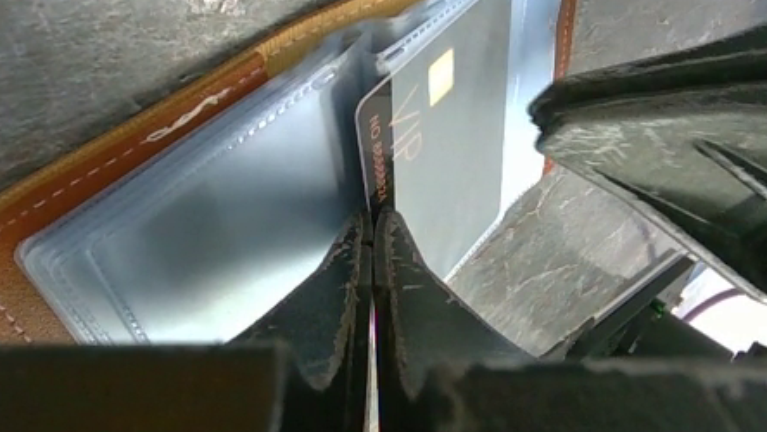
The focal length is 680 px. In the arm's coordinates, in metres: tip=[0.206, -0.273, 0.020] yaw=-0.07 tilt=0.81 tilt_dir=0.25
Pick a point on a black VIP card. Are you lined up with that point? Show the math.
Black VIP card: pixel (431, 123)
Where the gripper would land if lowered vertically: (329, 201)
Error right in the image ≈ 0.019 m
Error up in the image ≈ 0.019 m
Image right, in the arm's axes = (cos(yaw), sin(yaw)) = (cos(-0.07), sin(-0.07)) = (0.998, -0.070)
Image up, in the arm's axes = (-sin(yaw), cos(yaw)) = (0.070, 0.998)
Move = error right × image right + error up × image up = 0.019 × (0.998, -0.070) + 0.019 × (0.070, 0.998) = (0.020, 0.018) m
New position = tip + move = (0.206, -0.273) + (0.020, 0.018) = (0.226, -0.255) m
Distance to move = √(0.020² + 0.018²) = 0.027 m
Lined up (within 0.02 m)? 0.027 ≥ 0.02, so no
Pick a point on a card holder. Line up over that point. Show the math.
Card holder: pixel (182, 253)
Where the gripper would land if lowered vertically: (329, 201)
Error right in the image ≈ -0.043 m
Error up in the image ≈ 0.022 m (as if seen from straight overhead; perspective puts the point's pixel below the landing spot)
Image right, in the arm's axes = (cos(yaw), sin(yaw)) = (cos(-0.07), sin(-0.07)) = (0.998, -0.070)
Image up, in the arm's axes = (-sin(yaw), cos(yaw)) = (0.070, 0.998)
Move = error right × image right + error up × image up = -0.043 × (0.998, -0.070) + 0.022 × (0.070, 0.998) = (-0.041, 0.025) m
New position = tip + move = (0.206, -0.273) + (-0.041, 0.025) = (0.165, -0.248) m
Distance to move = √((-0.041)² + 0.025²) = 0.048 m
Lined up before moving (within 0.02 m)? 0.048 ≥ 0.02, so no
